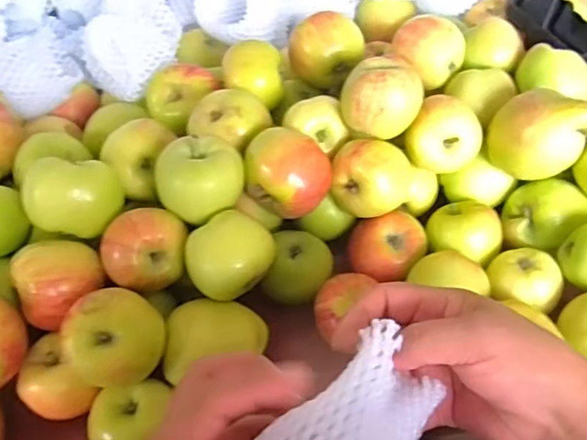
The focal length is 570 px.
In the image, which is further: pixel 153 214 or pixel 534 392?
pixel 153 214

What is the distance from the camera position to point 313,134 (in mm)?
455

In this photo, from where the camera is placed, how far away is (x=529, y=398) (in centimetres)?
26.6

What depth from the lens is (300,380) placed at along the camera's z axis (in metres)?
0.246

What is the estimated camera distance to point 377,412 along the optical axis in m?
0.257

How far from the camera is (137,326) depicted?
0.369 m

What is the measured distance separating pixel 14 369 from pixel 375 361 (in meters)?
0.253

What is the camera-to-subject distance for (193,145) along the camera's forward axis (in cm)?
41.1

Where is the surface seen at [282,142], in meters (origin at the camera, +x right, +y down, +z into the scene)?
(-0.007, -0.056, 0.415)

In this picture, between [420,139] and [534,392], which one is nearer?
[534,392]

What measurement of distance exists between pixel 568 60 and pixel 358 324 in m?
0.322

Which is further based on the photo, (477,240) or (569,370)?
(477,240)

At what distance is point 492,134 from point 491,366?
23.5 cm

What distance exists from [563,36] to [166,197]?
0.417 meters

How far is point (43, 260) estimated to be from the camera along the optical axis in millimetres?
390

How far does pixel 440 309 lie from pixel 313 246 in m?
0.154

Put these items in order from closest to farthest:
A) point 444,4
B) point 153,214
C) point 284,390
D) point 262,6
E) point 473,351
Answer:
point 284,390
point 473,351
point 153,214
point 262,6
point 444,4

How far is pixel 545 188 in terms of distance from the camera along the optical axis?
0.456m

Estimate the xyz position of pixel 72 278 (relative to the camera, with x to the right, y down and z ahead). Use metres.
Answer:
(-0.150, 0.041, 0.390)

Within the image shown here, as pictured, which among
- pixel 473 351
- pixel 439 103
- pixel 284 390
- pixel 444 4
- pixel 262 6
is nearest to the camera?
pixel 284 390

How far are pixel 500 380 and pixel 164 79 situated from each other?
1.221 ft

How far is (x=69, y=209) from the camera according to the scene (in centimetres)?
40.2

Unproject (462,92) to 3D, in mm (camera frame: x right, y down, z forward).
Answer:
(143, -107, 479)
